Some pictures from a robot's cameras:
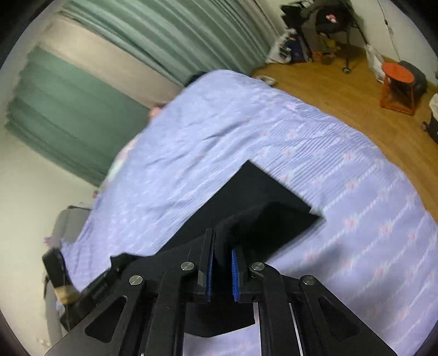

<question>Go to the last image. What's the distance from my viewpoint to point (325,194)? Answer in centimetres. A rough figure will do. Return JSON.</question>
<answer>{"answer_cm": 25}</answer>
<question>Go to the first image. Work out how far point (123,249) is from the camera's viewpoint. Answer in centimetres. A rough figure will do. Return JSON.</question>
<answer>{"answer_cm": 55}</answer>
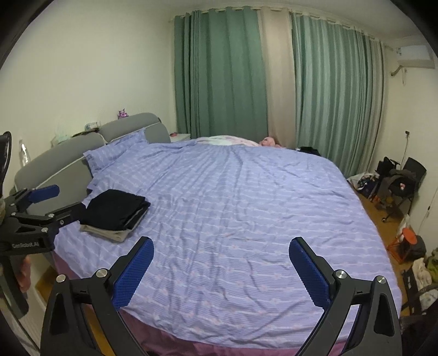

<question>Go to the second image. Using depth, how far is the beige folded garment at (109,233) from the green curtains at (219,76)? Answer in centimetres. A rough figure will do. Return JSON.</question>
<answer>{"answer_cm": 237}</answer>
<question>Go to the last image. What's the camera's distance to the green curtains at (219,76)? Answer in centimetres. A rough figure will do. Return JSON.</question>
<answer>{"answer_cm": 206}</answer>
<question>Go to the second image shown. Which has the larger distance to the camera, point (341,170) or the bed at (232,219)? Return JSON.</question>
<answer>{"answer": "point (341,170)"}</answer>
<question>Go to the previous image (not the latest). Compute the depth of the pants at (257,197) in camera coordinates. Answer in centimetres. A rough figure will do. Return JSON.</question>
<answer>{"answer_cm": 32}</answer>
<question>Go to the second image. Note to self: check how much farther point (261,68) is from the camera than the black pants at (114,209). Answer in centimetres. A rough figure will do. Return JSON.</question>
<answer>{"answer_cm": 117}</answer>
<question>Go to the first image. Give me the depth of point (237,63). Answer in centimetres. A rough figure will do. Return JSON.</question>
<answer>{"answer_cm": 153}</answer>
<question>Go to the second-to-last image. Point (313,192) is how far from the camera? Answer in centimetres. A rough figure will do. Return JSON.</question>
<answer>{"answer_cm": 26}</answer>
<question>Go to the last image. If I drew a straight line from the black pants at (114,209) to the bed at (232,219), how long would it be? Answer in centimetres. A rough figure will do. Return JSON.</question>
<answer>{"answer_cm": 55}</answer>
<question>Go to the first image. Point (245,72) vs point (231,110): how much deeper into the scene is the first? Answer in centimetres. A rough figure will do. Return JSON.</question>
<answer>{"answer_cm": 110}</answer>
